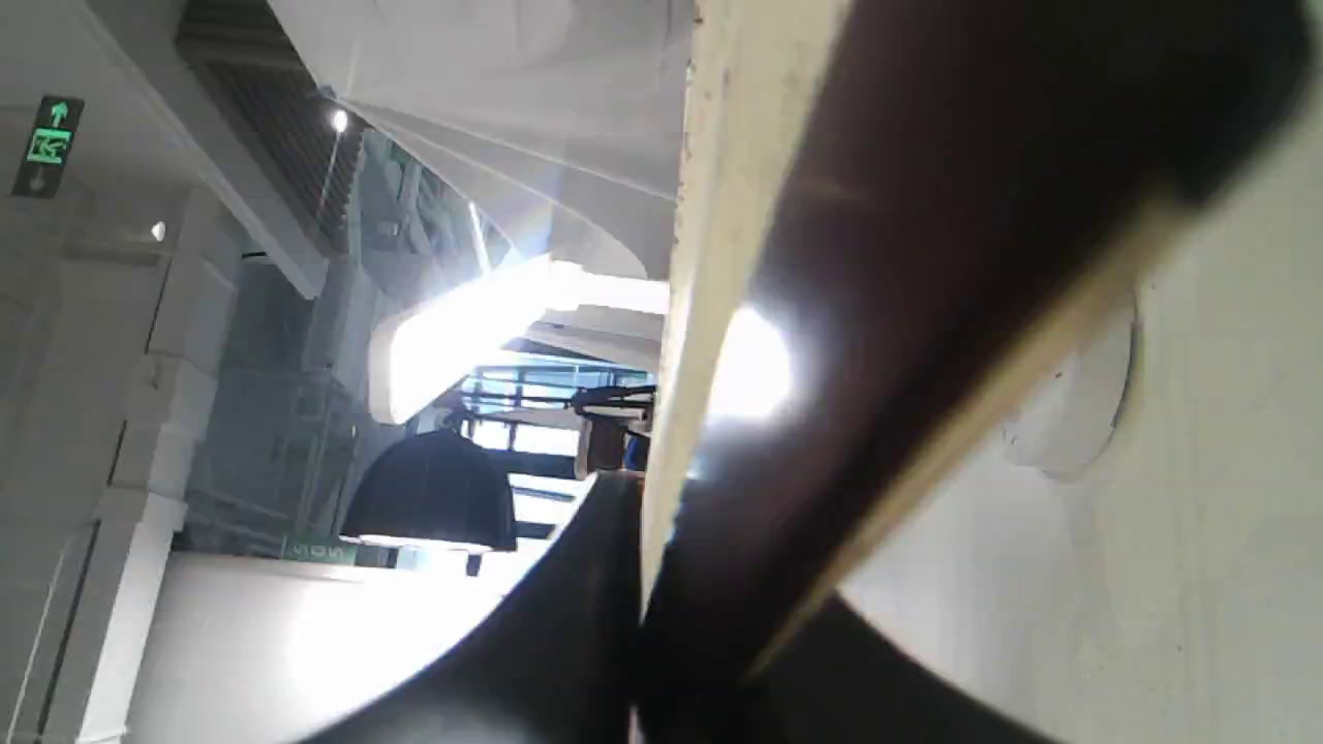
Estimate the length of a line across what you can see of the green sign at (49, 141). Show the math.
True size ≈ 39.3 cm
Edges: (32, 197), (64, 97)
Size in the image = √((64 - 32)² + (197 - 97)²) = 105 px
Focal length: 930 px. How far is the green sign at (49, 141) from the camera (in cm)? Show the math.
Distance from the camera = focal length · true size / size in the image = 930 · 39.3 / 105 = 348.1 cm
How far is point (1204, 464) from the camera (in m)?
0.44
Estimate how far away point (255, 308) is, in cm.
521.7
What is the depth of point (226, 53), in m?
3.77
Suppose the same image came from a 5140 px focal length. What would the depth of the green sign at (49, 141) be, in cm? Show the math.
Distance from the camera = focal length · true size / size in the image = 5140 · 39.3 / 105 = 1923.8 cm
